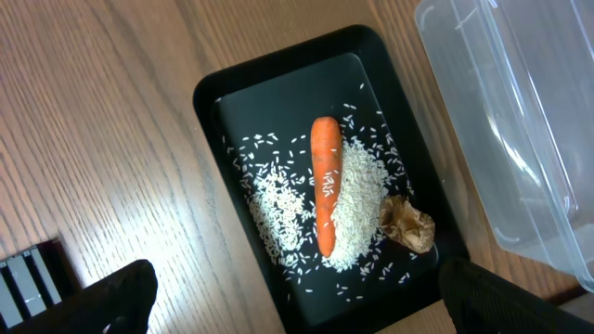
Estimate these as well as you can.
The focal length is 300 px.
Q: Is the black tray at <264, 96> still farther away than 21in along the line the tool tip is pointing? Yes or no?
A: no
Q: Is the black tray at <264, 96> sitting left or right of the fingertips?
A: left
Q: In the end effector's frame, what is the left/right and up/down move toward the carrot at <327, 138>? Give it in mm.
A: 27mm to the right, then 31mm down
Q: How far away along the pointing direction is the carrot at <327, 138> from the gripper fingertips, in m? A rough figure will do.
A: roughly 0.20m
